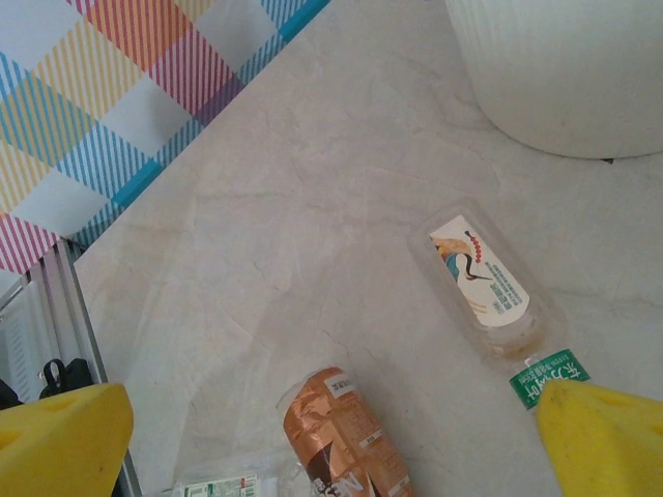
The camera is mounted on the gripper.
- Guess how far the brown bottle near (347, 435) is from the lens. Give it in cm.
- 25.1 cm
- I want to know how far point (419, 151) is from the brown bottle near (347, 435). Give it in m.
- 0.253 m
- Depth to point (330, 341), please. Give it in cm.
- 34.4 cm
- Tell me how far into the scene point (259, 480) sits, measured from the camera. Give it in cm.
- 25.8 cm
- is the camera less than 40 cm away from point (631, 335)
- yep
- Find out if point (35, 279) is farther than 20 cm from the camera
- yep
